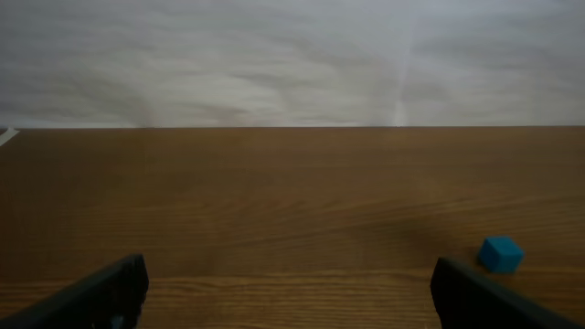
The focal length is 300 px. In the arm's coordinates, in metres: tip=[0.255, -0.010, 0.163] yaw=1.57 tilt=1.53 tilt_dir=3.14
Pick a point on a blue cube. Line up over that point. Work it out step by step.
Blue cube: at (502, 254)
Where the gripper would land: below the picture
Error right in the picture ≈ 0.214 m
Error up in the picture ≈ 0.166 m
Picture right, in the arm's axes = (cos(yaw), sin(yaw)) = (cos(1.57), sin(1.57)) = (0.001, 1.000)
Picture up, in the arm's axes = (-sin(yaw), cos(yaw)) = (-1.000, 0.001)
Move = error right · picture right + error up · picture up = 0.214 · (0.001, 1.000) + 0.166 · (-1.000, 0.001) = (-0.166, 0.214) m
New position = tip + move = (0.255, -0.010) + (-0.166, 0.214) = (0.089, 0.204) m
Length of the move = √((-0.166)² + 0.214²) = 0.271 m
Lined up before the move (within 0.02 m)? 0.271 ≥ 0.02, so no
